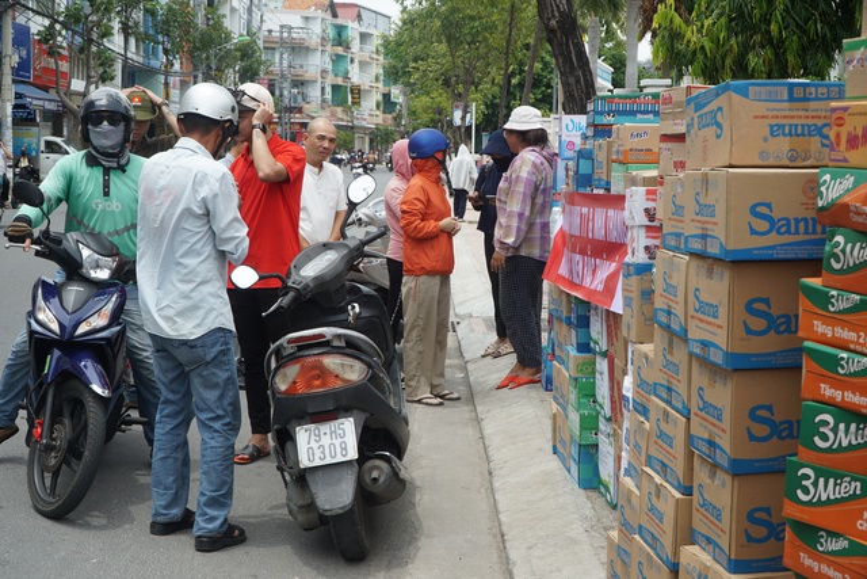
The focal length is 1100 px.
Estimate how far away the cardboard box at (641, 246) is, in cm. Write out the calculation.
Edges: (643, 225), (643, 262)
Actual span ≈ 15.0 cm
Span in the image = 262 − 225 = 37 px
Depth = focal length × actual span ÷ span in the image = 1100 × 15.0 ÷ 37 = 445.9 cm
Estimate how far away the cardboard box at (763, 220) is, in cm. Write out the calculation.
Edges: (684, 227), (824, 227)
Actual span ≈ 39.1 cm
Span in the image = 824 − 684 = 140 px
Depth = focal length × actual span ÷ span in the image = 1100 × 39.1 ÷ 140 = 307.2 cm
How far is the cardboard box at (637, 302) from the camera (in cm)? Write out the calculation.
Edges: (638, 263), (637, 342)
Actual span ≈ 31.3 cm
Span in the image = √((638 − 637)² + (342 − 263)²) = 79 px
Depth = focal length × actual span ÷ span in the image = 1100 × 31.3 ÷ 79 = 435.8 cm
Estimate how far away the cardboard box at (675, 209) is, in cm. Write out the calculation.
Edges: (673, 175), (674, 252)
Actual span ≈ 24.9 cm
Span in the image = √((674 − 673)² + (252 − 175)²) = 77 px
Depth = focal length × actual span ÷ span in the image = 1100 × 24.9 ÷ 77 = 355.7 cm
